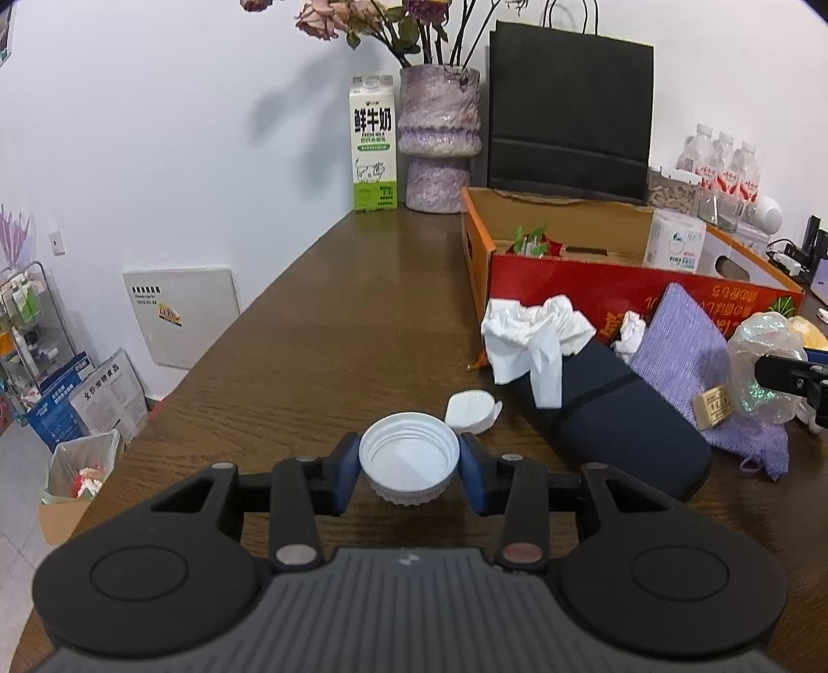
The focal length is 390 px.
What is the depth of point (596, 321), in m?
0.253
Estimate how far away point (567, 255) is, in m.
0.438
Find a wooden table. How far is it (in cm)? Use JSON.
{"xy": [321, 337], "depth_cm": 29.4}
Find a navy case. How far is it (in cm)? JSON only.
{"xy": [611, 414], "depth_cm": 17.7}
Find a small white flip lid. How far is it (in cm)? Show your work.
Position in the image: (471, 412)
Opposite edges: (446, 410), (500, 413)
Span in pixels = √((500 - 446)² + (413 - 410)²) = 54 px
Real span ≈ 3.0 cm
Distance = focal length · real span / span in pixels = 390 · 3.0 / 54 = 21.7 cm
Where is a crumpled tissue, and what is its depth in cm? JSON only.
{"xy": [533, 337], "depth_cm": 19.3}
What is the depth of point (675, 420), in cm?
17.0
